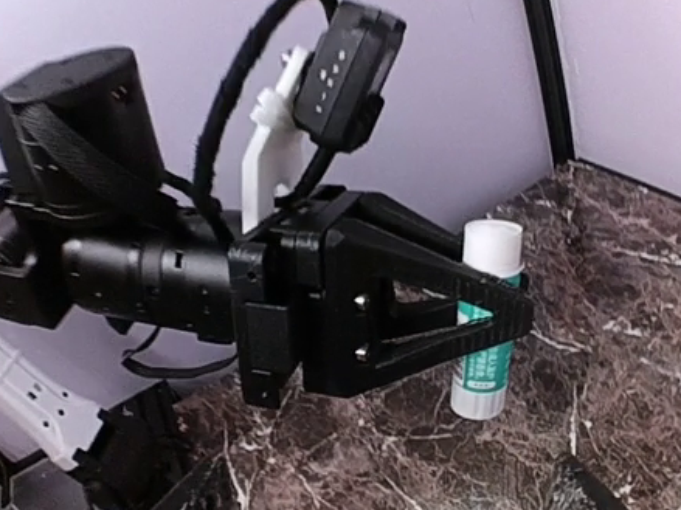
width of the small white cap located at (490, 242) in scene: 2 cm
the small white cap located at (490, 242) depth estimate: 19 cm
